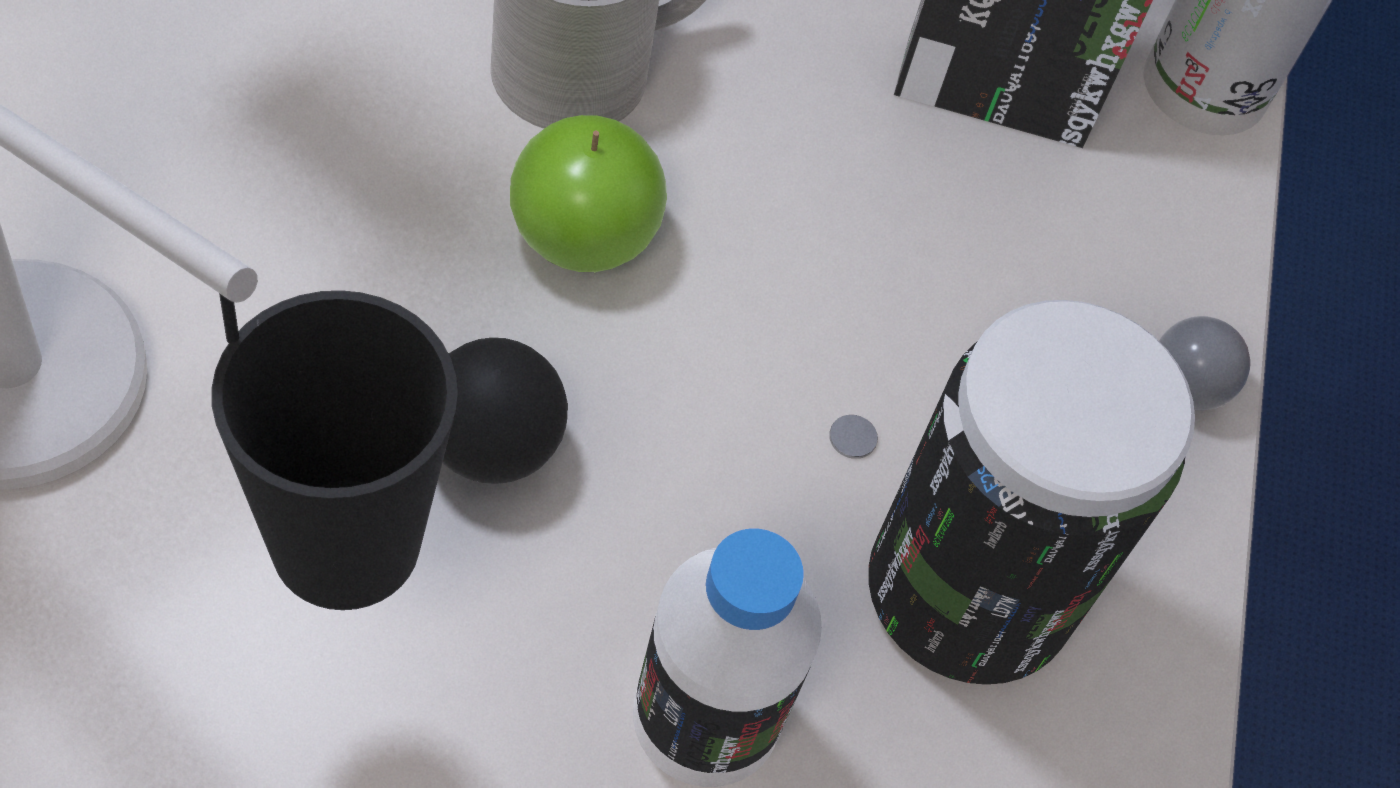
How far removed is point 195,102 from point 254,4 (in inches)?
2.44

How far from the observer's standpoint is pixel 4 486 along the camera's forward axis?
721 mm

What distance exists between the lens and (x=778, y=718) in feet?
2.165

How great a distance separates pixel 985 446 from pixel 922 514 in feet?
0.201

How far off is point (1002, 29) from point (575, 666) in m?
0.338

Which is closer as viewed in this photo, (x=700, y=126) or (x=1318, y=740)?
(x=700, y=126)

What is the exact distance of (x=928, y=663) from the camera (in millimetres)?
726

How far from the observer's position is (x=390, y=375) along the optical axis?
574 mm

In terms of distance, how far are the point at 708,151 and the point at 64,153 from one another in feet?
1.192

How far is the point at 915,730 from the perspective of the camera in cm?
72.2

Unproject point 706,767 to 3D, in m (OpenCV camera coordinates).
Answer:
(0.002, 0.134, 0.683)

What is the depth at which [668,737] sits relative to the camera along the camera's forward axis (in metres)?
0.675

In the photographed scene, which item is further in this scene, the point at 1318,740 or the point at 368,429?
the point at 1318,740

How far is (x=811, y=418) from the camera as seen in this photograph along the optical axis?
0.788 meters

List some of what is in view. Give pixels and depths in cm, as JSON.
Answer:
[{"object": "bottle", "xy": [726, 659], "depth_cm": 62.0}, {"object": "coin", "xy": [853, 436], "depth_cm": 78.4}]

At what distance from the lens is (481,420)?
0.710 meters

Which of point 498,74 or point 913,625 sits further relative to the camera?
point 498,74

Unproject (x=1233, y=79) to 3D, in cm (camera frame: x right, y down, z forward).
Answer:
(24.2, -14.3, 86.5)
